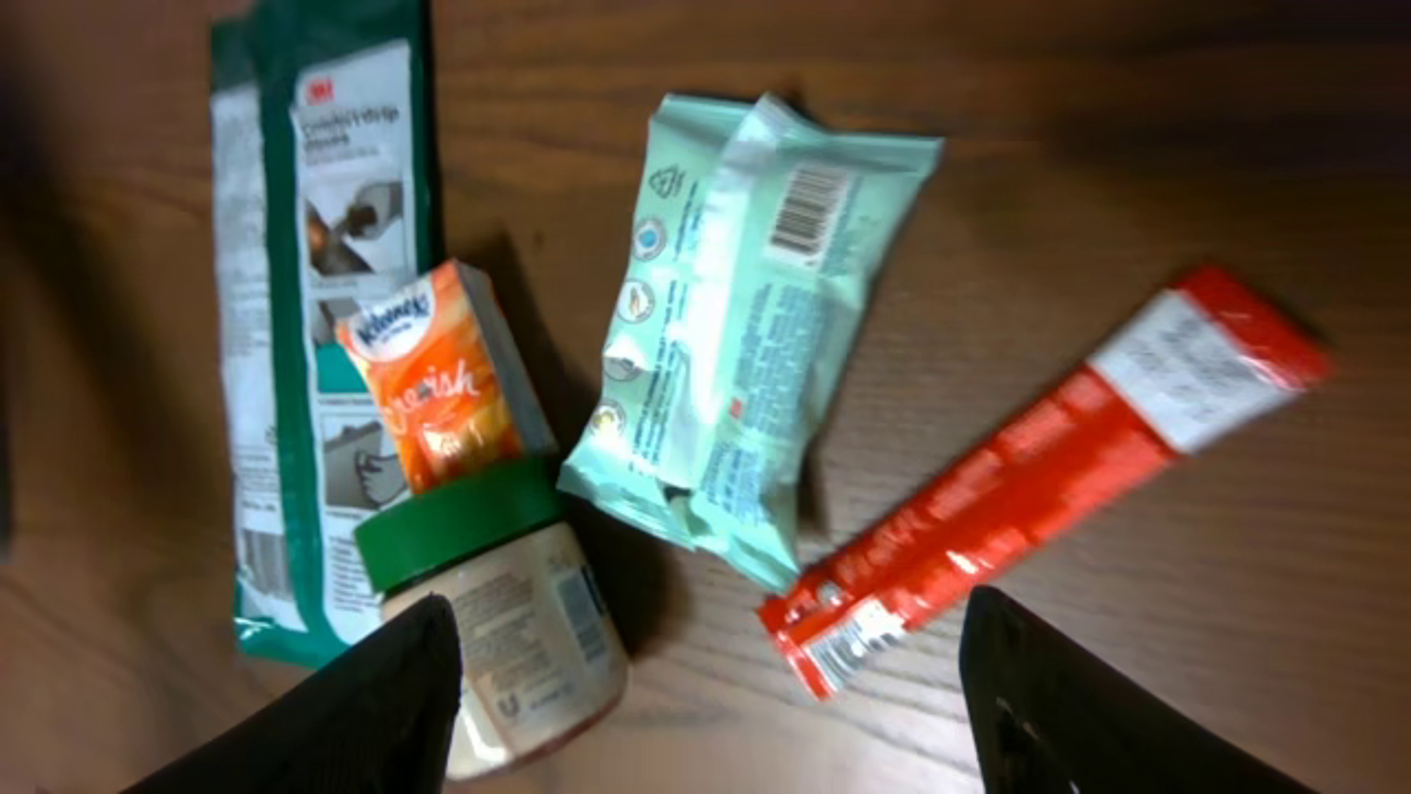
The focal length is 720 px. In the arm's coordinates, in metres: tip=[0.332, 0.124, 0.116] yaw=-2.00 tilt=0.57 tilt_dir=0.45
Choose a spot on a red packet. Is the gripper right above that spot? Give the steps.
Red packet: pixel (1207, 362)
Going straight down, the gripper lands at: (896, 485)
Error right in the picture ≈ 0.073 m
Error up in the picture ≈ 0.037 m
Picture right, in the arm's axes = (cos(yaw), sin(yaw)) = (cos(-2.00), sin(-2.00)) = (-0.416, -0.909)
Picture up, in the arm's axes = (-sin(yaw), cos(yaw)) = (0.909, -0.416)
Move = error right * picture right + error up * picture up = 0.073 * (-0.416, -0.909) + 0.037 * (0.909, -0.416) = (0.003, -0.082) m
New position = tip + move = (0.332, 0.124) + (0.003, -0.082) = (0.335, 0.042) m
Length of the move = sqrt(0.003^2 + (-0.082)^2) = 0.082 m
Lined up (within 0.02 m)? 0.082 >= 0.02, so no
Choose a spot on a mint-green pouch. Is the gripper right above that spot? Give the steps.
Mint-green pouch: pixel (777, 197)
Going straight down, the gripper lands at: (896, 485)
Error right in the picture ≈ -0.028 m
Error up in the picture ≈ 0.081 m
Picture right, in the arm's axes = (cos(yaw), sin(yaw)) = (cos(-2.00), sin(-2.00)) = (-0.416, -0.909)
Picture up, in the arm's axes = (-sin(yaw), cos(yaw)) = (0.909, -0.416)
Move = error right * picture right + error up * picture up = -0.028 * (-0.416, -0.909) + 0.081 * (0.909, -0.416) = (0.085, -0.008) m
New position = tip + move = (0.332, 0.124) + (0.085, -0.008) = (0.417, 0.116) m
Length of the move = sqrt(0.085^2 + (-0.008)^2) = 0.085 m
Lined up (within 0.02 m)? 0.085 >= 0.02, so no
